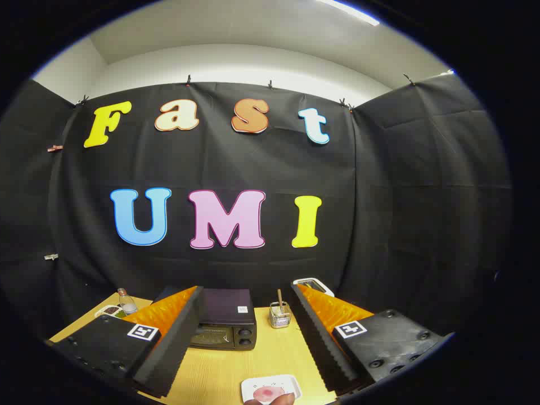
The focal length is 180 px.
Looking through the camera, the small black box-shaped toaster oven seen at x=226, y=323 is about 37.8 cm away.
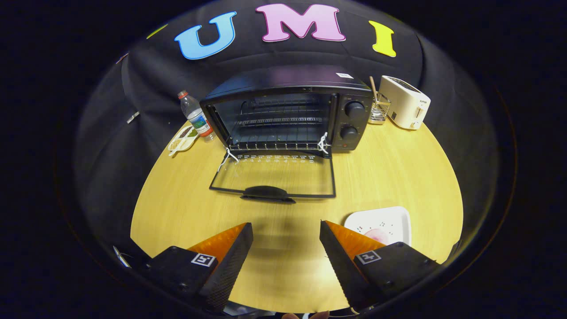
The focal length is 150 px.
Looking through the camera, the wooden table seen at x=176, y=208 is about 30.1 cm away.
